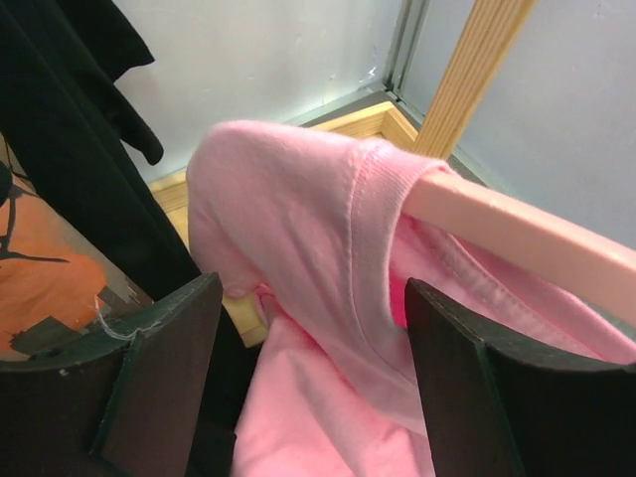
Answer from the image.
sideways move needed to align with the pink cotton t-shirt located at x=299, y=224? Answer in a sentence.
That's 0.2 in left.
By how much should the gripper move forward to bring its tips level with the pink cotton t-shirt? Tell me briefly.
1.0 in in the pointing direction.
